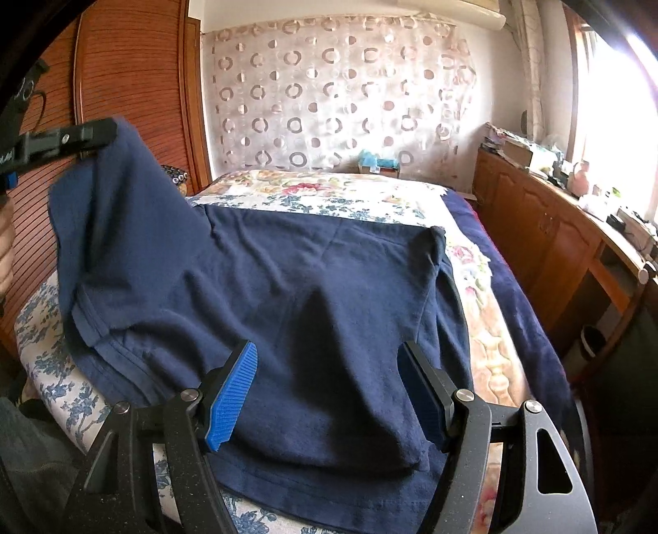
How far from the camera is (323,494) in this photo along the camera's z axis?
11.4 cm

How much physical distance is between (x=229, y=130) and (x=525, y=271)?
8.086 feet

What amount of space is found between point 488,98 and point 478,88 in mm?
125

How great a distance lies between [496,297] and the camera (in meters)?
0.614

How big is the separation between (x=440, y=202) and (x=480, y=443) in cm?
126.9

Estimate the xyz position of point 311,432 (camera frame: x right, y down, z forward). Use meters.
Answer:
(-0.010, 0.094, 0.139)

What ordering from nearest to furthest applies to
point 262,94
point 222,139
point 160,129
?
point 160,129 < point 262,94 < point 222,139

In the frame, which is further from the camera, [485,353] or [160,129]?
[160,129]

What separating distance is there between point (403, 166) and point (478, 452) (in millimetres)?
2147

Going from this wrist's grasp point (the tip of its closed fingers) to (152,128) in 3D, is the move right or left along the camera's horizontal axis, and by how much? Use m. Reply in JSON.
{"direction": "left", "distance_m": 0.779}

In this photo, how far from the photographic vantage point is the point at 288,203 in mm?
1079

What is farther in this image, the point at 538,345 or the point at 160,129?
the point at 160,129

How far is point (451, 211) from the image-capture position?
1050 millimetres

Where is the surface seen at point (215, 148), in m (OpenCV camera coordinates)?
(-1.012, -1.214, 1.943)

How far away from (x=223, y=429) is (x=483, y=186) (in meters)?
2.173

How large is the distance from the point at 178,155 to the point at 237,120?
1.046m

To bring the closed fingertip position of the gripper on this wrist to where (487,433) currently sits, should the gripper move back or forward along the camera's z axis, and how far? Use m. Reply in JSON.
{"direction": "back", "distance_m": 0.077}

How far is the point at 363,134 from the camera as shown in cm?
177.3

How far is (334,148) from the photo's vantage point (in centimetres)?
186.7

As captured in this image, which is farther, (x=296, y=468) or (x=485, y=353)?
(x=485, y=353)

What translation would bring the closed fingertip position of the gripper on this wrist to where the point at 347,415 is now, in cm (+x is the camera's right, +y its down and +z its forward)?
(1.2, 4.8, 1.6)

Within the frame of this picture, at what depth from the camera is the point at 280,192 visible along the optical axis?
118.3 centimetres

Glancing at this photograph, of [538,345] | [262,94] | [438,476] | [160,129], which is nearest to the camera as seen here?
[438,476]

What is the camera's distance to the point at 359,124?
5.654 ft

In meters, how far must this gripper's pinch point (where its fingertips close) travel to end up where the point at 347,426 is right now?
0.056

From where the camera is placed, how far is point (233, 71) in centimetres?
146.7

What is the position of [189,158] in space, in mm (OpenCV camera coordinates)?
(-731, -657, 1108)
